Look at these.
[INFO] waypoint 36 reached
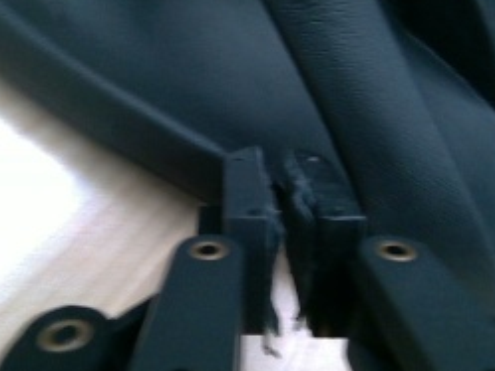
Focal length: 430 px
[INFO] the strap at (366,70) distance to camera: 89 mm
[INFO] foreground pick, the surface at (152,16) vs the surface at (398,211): the surface at (398,211)
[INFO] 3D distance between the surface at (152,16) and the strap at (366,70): 63 mm
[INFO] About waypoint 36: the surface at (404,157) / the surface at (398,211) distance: 12 mm
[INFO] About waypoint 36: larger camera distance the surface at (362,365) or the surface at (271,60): the surface at (271,60)
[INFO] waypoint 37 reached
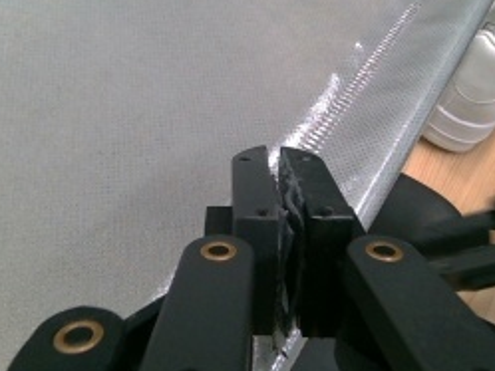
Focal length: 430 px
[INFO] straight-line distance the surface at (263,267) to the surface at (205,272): 17 mm
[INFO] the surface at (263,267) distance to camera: 82 mm
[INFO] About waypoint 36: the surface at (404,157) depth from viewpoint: 92 mm
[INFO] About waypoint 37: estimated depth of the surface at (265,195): 89 mm
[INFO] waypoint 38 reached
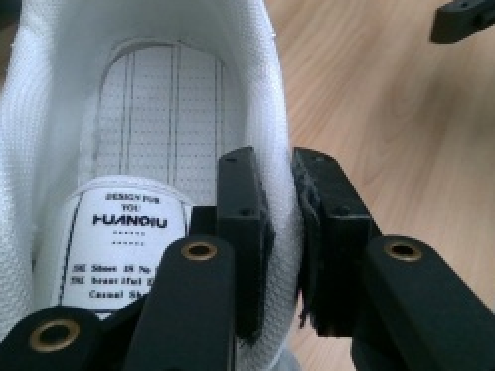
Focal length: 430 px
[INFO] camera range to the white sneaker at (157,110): 166 mm
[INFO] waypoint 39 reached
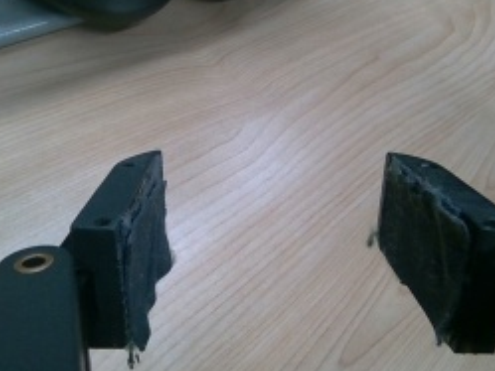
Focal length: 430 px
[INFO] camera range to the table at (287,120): 276 mm
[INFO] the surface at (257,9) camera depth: 325 mm
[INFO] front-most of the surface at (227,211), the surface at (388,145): the surface at (227,211)
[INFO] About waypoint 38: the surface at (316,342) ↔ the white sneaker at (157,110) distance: 153 mm
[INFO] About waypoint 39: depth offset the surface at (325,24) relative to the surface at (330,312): 129 mm
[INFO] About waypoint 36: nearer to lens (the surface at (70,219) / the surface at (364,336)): the surface at (364,336)
